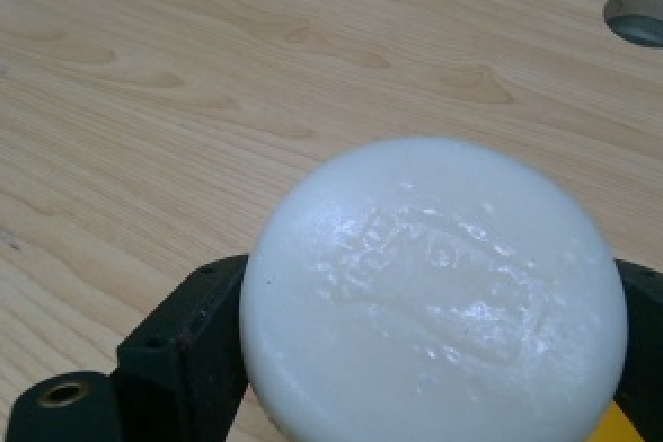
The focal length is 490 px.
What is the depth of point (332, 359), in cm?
7.4
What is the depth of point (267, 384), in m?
0.076
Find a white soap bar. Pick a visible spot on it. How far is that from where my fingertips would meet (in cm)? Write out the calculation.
Where the fingertips would meet: at (419, 298), depth ≈ 11.2 cm
White soap bar: at (436, 310), depth ≈ 7.5 cm
Forward = object depth - fingertip depth = 7.5 - 11.2 = -3.7 cm
Right of the fingertips ≈ 0.0 cm
Down from the fingertips ≈ 0.0 cm
Straight-line distance = sqrt(forward^2 + right^2 + down^2) = sqrt((-3.7)^2 + 0.0^2 + 0.0^2) = 3.7 cm
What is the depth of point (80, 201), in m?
0.231
